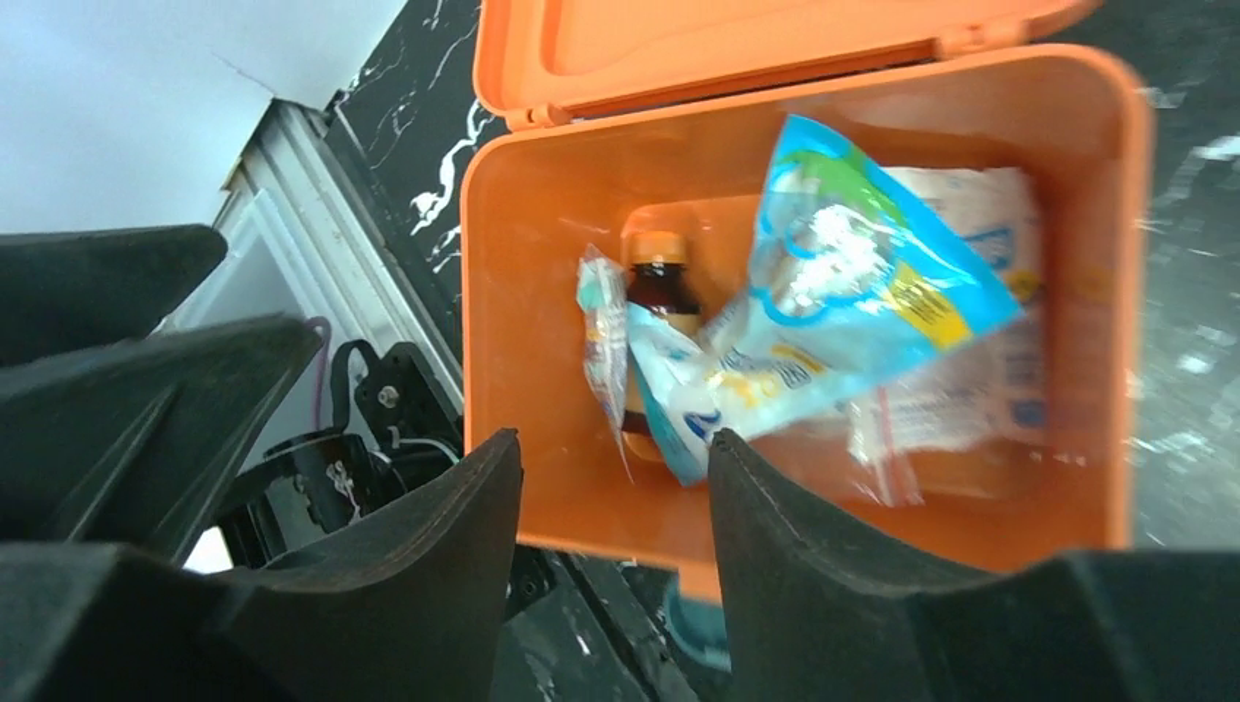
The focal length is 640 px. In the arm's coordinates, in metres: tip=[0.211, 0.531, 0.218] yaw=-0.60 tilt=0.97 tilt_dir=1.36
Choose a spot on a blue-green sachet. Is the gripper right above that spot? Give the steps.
Blue-green sachet: at (864, 285)
Going straight down, the gripper lands at: (753, 403)
Error right in the image ≈ 0.044 m
Error up in the image ≈ 0.042 m
Image right, in the arm's axes = (cos(yaw), sin(yaw)) = (cos(-0.60), sin(-0.60)) = (0.825, -0.565)
Image up, in the arm's axes = (-sin(yaw), cos(yaw)) = (0.565, 0.825)
Move = error right * image right + error up * image up = 0.044 * (0.825, -0.565) + 0.042 * (0.565, 0.825) = (0.060, 0.010) m
New position = tip + move = (0.211, 0.531) + (0.060, 0.010) = (0.271, 0.541) m
Length of the move = sqrt(0.060^2 + 0.010^2) = 0.061 m
Lined up (within 0.02 m)? 0.061 >= 0.02, so no
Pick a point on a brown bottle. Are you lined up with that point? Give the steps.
Brown bottle: at (658, 285)
Going straight down, the gripper lands at: (753, 403)
Error right in the image ≈ -0.059 m
Error up in the image ≈ 0.053 m
Image right, in the arm's axes = (cos(yaw), sin(yaw)) = (cos(-0.60), sin(-0.60)) = (0.825, -0.565)
Image up, in the arm's axes = (-sin(yaw), cos(yaw)) = (0.565, 0.825)
Move = error right * image right + error up * image up = -0.059 * (0.825, -0.565) + 0.053 * (0.565, 0.825) = (-0.019, 0.077) m
New position = tip + move = (0.211, 0.531) + (-0.019, 0.077) = (0.192, 0.608) m
Length of the move = sqrt((-0.019)^2 + 0.077^2) = 0.079 m
Lined up (within 0.02 m)? 0.079 >= 0.02, so no
